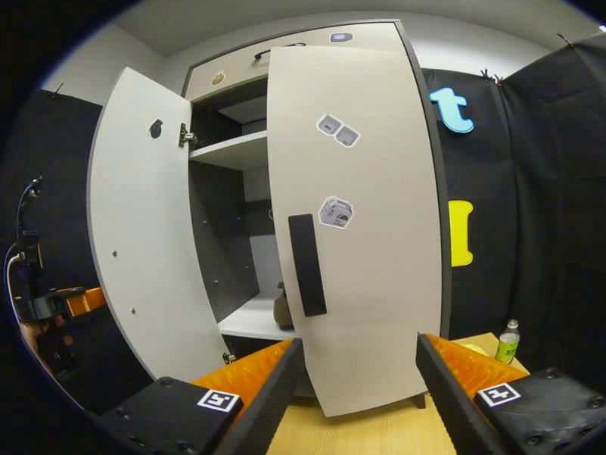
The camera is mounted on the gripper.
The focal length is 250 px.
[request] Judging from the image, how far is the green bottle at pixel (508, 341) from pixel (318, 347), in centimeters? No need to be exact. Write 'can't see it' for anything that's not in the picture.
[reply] 56 cm.
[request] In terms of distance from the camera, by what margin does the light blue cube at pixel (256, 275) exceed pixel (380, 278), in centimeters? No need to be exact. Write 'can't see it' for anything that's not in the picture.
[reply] can't see it
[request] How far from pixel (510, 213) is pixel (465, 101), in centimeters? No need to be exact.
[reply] 66 cm.
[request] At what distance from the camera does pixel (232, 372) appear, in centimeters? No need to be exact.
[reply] 10 cm.
